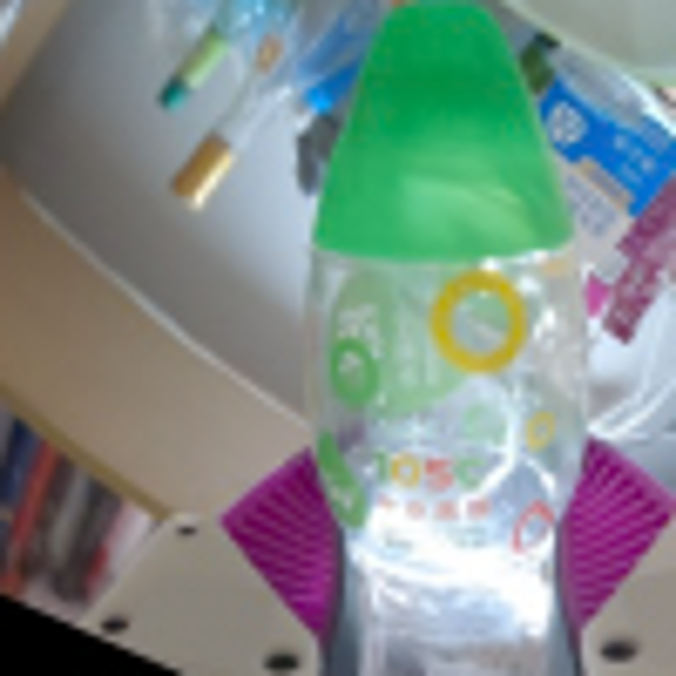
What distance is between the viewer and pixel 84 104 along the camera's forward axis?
64.9 cm

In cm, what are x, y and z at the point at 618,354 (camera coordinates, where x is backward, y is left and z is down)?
(-72.6, -36.6, 3.5)

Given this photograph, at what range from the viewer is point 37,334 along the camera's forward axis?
443 millimetres

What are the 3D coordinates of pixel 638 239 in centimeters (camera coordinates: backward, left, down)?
(-48.1, -27.0, -8.0)

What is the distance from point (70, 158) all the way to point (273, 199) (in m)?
0.275

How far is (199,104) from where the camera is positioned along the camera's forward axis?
64.4cm

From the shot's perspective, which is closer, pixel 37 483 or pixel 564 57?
pixel 564 57

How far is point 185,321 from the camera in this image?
2.493 feet

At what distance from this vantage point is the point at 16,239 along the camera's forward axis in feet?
1.688

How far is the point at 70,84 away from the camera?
63.8 cm

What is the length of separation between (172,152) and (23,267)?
10.11 inches

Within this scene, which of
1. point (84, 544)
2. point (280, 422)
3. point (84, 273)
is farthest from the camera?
point (280, 422)

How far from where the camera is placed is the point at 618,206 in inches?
16.40

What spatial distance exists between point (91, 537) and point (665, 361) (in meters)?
0.723

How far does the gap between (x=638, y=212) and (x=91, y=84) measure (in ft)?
2.060

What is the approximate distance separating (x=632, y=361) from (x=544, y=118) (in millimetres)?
435

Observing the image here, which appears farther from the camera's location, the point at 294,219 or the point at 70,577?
the point at 294,219

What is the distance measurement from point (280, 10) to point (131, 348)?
330mm

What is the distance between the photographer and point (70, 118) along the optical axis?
0.656 m

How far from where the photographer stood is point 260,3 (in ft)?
1.249

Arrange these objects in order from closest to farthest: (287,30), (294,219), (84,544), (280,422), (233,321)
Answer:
(287,30) < (84,544) < (280,422) < (294,219) < (233,321)

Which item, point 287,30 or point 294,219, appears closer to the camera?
point 287,30

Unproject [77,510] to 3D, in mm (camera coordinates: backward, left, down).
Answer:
(-469, 232, 163)
